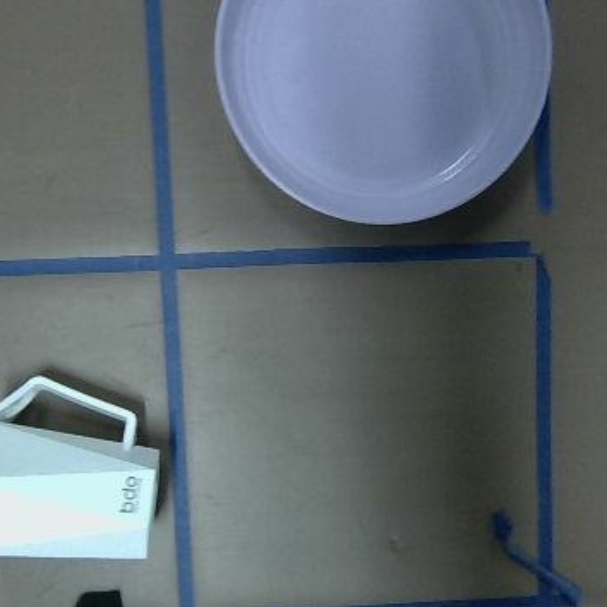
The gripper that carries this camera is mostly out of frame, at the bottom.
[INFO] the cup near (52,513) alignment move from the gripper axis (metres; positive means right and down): [-0.157, 0.085]
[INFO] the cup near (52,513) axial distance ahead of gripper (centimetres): 27.8
